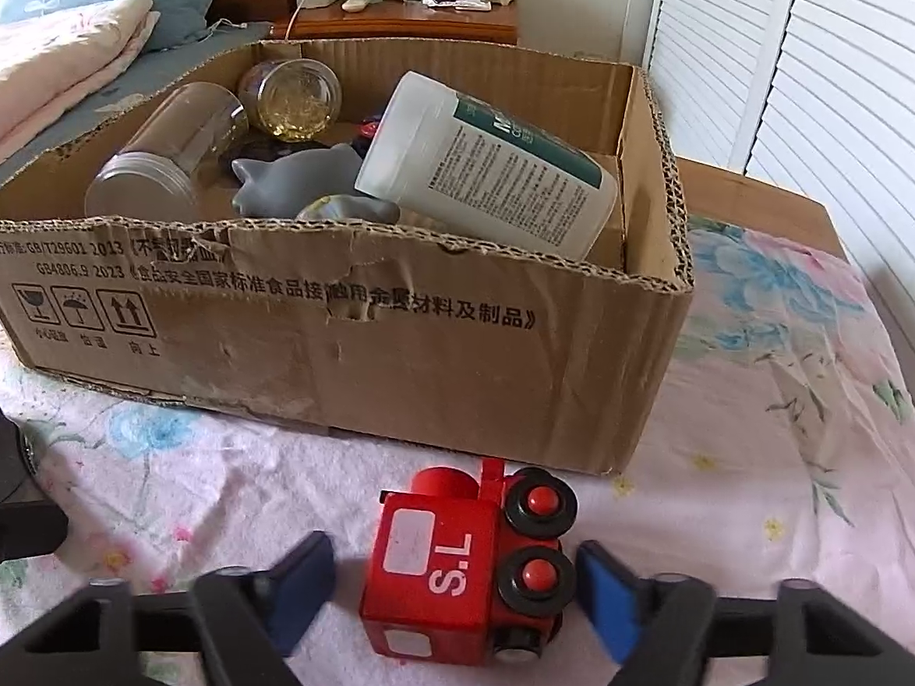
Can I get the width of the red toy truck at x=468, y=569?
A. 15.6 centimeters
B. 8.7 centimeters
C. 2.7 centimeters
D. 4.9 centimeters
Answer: D. 4.9 centimeters
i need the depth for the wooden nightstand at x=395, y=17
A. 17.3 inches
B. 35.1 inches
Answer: B. 35.1 inches
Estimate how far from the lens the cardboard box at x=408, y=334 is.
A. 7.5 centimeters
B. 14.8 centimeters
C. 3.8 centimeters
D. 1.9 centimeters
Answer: B. 14.8 centimeters
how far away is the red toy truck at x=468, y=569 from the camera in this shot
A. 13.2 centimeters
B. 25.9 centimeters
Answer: A. 13.2 centimeters
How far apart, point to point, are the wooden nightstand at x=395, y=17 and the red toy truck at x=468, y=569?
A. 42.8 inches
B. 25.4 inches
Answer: A. 42.8 inches
